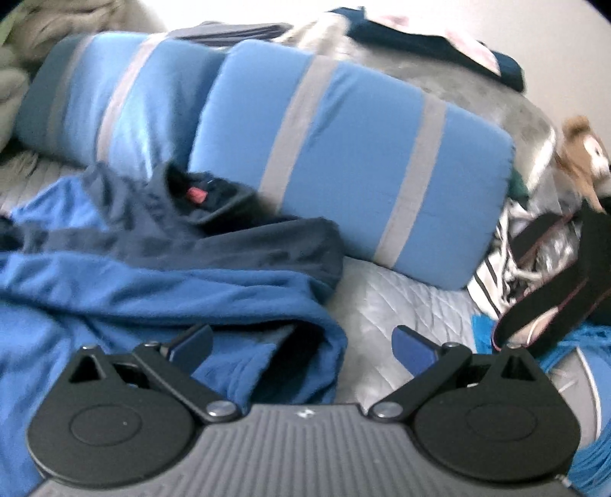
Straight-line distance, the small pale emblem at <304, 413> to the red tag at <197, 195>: 44.1 cm.
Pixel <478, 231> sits 44.4 cm from the camera.
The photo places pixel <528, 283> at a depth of 39.7 cm.
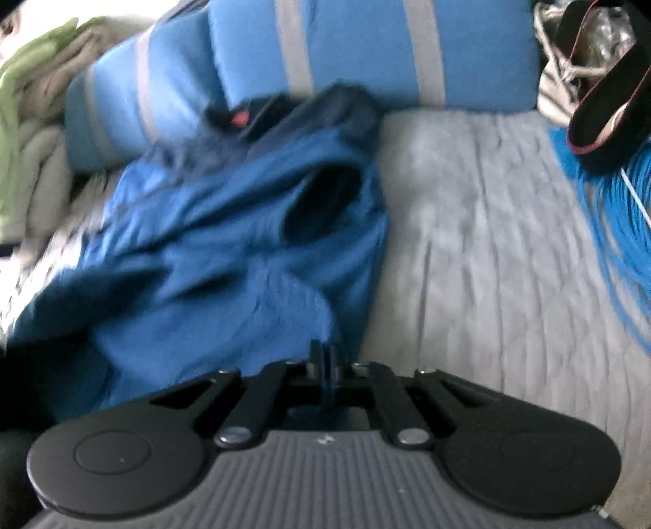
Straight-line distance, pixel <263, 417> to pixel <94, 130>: 91.0 cm.
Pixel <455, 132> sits 36.2 cm from the camera.
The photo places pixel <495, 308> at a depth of 22.0 cm.
